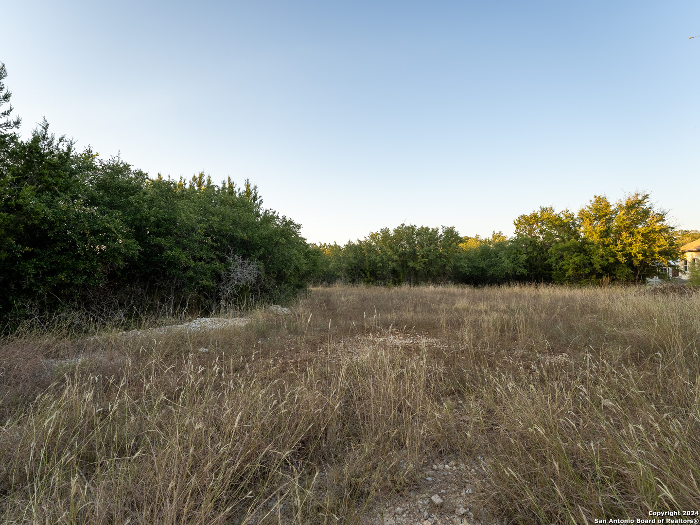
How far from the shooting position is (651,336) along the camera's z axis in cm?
436

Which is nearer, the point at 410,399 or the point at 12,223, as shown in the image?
the point at 410,399

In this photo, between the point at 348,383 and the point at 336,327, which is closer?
the point at 348,383

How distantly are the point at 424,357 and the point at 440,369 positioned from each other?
77cm

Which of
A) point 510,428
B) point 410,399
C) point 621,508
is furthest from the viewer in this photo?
point 410,399

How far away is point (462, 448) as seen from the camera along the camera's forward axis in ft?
7.53

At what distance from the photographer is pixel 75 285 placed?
20.6 ft

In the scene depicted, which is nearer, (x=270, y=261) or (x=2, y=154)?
(x=2, y=154)

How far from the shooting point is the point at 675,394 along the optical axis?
2.56 m

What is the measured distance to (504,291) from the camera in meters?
13.5

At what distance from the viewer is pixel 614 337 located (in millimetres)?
4875

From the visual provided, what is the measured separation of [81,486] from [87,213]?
20.6 feet

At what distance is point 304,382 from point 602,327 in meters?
5.66

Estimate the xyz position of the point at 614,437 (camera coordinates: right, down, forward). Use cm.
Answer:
(180, 119, 202)

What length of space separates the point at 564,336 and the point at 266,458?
5.30 meters

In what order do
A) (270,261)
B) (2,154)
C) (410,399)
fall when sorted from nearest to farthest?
1. (410,399)
2. (2,154)
3. (270,261)

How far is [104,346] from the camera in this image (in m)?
4.60

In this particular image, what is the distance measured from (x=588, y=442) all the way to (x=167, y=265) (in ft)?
28.9

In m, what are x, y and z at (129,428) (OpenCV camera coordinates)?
(-1.68, 1.26, 2.26)

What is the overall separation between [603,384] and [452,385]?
1374 mm

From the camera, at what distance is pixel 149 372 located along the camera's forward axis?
3723 millimetres

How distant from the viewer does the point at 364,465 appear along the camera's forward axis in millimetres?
2066

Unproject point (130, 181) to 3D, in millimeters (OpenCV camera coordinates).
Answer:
(-5887, -2171, 7965)
